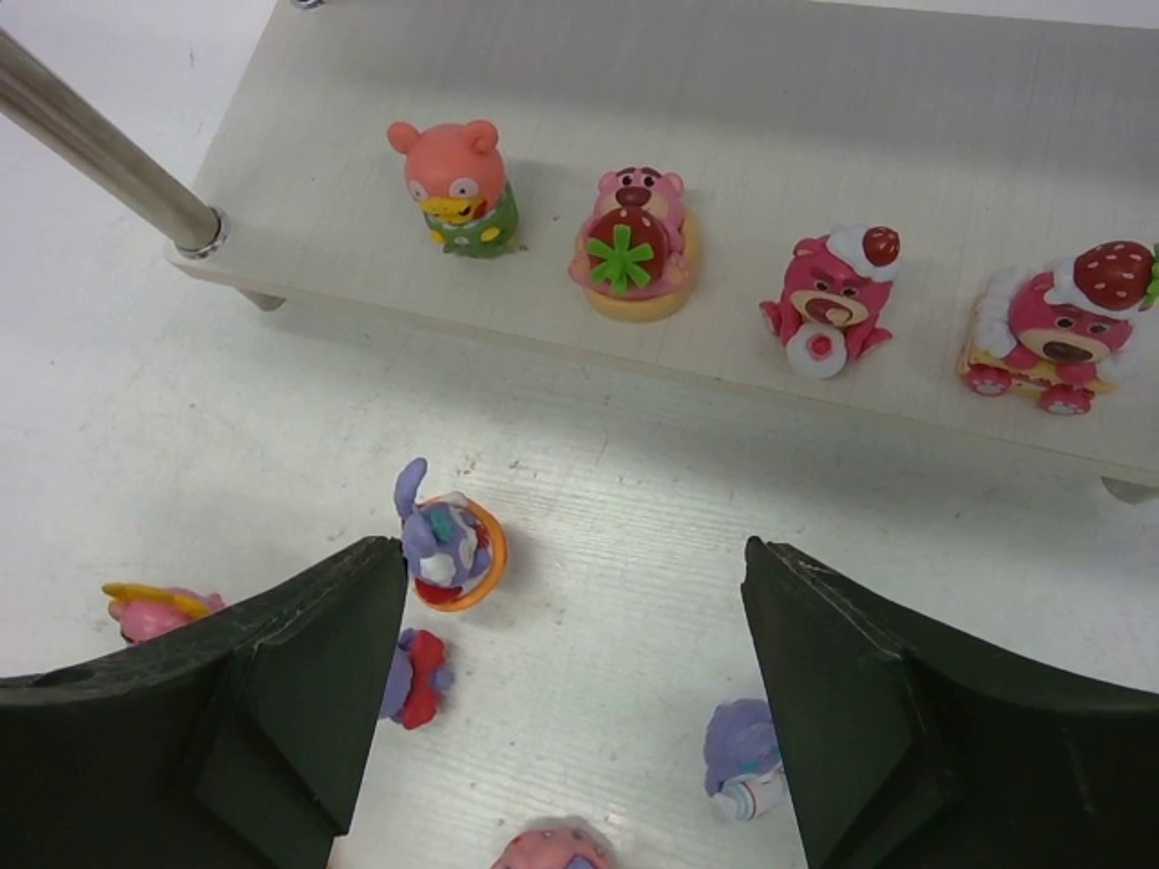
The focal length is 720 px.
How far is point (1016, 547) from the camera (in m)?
0.322
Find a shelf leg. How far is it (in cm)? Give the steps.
Pixel: (102, 147)
Edge pixels: (82, 171), (118, 128)
Apparent size = sqrt((118 - 82)^2 + (171 - 128)^2) = 56 px
Real size ≈ 2.4 cm
Depth = focal length * real size / apparent size = 720 * 2.4 / 56 = 30.9 cm
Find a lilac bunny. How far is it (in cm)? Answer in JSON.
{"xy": [747, 750], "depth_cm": 27.2}
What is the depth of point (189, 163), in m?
0.466
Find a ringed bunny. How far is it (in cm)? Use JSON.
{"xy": [444, 544], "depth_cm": 29.0}
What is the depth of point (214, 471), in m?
0.402
